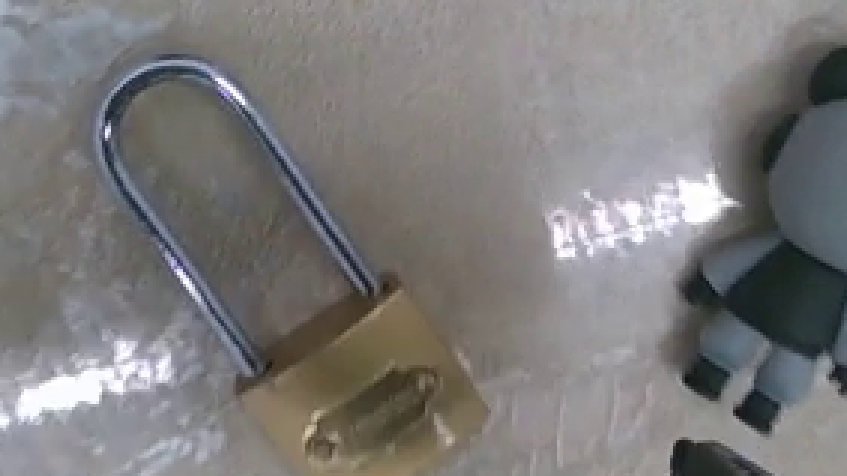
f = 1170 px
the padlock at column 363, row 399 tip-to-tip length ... 7 cm
